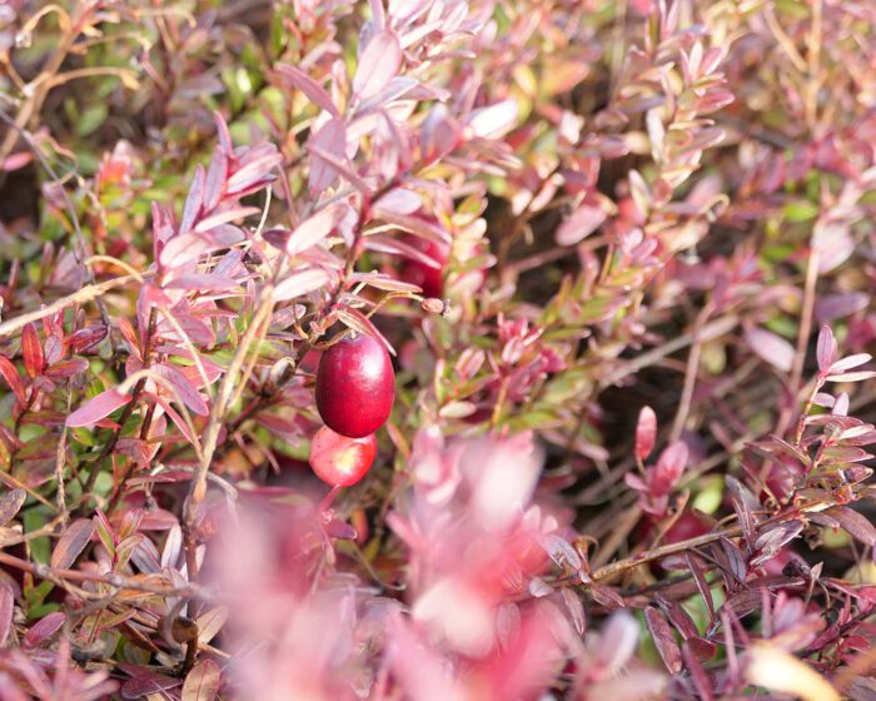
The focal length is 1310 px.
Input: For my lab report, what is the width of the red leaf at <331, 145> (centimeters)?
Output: Something like 0.6 centimeters.
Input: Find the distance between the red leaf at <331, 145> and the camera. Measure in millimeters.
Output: 207 millimeters.
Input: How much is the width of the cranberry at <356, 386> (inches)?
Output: Around 0.6 inches across.
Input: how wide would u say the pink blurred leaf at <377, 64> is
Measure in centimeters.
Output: Just about 0.6 centimeters.
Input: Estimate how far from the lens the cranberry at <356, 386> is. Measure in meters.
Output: Looks like 0.236 meters.
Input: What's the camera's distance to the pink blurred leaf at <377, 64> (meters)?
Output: About 0.212 meters from the camera.
